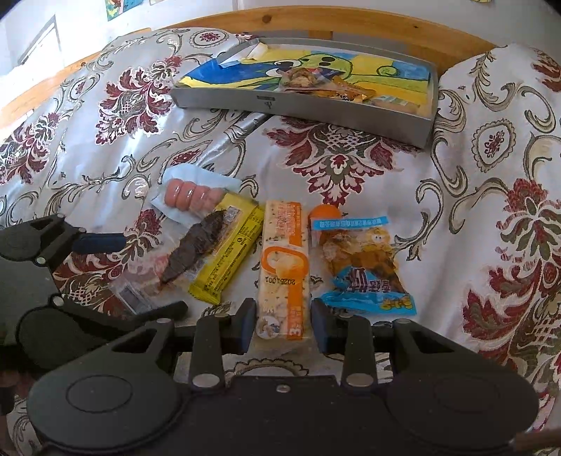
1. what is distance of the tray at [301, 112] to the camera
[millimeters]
268mm
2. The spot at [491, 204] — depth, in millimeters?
159mm
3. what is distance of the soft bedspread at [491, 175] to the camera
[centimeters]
17.6cm
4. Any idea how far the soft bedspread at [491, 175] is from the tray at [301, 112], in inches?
8.2in
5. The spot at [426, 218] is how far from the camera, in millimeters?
208mm
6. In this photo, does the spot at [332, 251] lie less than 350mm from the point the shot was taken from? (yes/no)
yes
